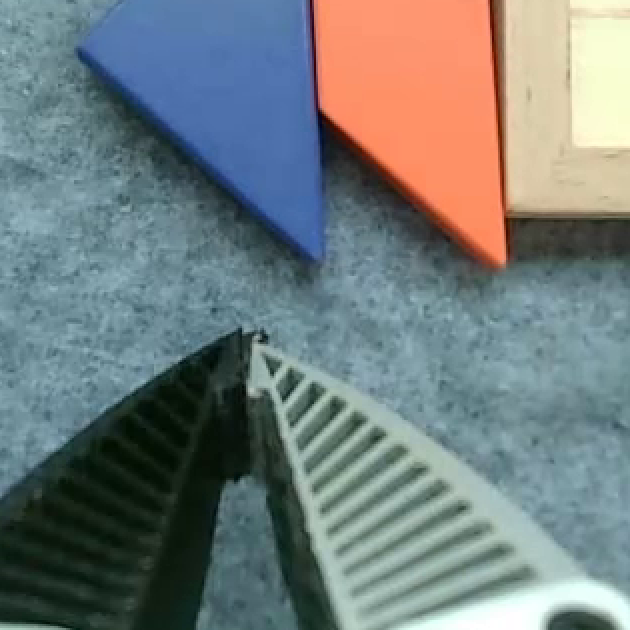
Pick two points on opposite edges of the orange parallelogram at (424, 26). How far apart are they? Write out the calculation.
Actual size ~ 2.5 cm
Endpoints: (314, 34), (489, 22)
Size in the image = sqrt((489 - 314)**2 + (34 - 22)**2) = 175 px
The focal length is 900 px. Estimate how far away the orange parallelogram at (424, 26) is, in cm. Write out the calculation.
Distance = focal length * actual size / size in the image = 900 * 2.5 / 175 = 12.9 cm
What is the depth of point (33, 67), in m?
0.137
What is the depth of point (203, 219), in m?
0.135
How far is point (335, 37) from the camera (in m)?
0.127
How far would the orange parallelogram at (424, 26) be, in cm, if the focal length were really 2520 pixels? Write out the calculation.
Distance = focal length * actual size / size in the image = 2520 * 2.5 / 175 = 36.0 cm
